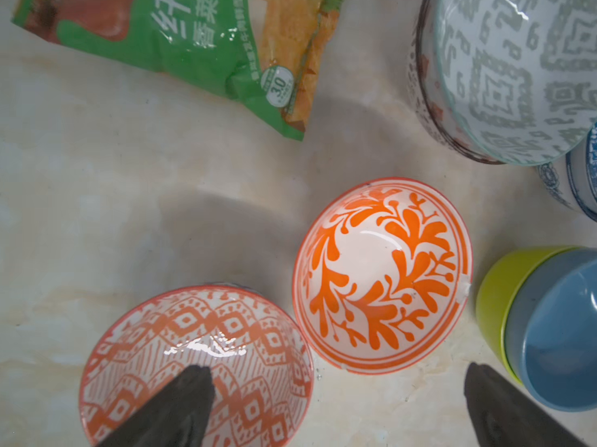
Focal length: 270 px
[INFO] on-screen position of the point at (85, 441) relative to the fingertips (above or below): below
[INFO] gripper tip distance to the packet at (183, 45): 15.5 centimetres
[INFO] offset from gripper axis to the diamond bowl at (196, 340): 9.2 centimetres left, then 7.0 centimetres down
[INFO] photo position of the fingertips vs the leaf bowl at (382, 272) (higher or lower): lower
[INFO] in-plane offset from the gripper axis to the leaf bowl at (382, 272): 4.1 centimetres right, then 4.0 centimetres down
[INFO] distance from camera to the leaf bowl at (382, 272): 20.4 centimetres
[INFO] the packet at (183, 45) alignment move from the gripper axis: 7.2 centimetres left, then 9.8 centimetres up
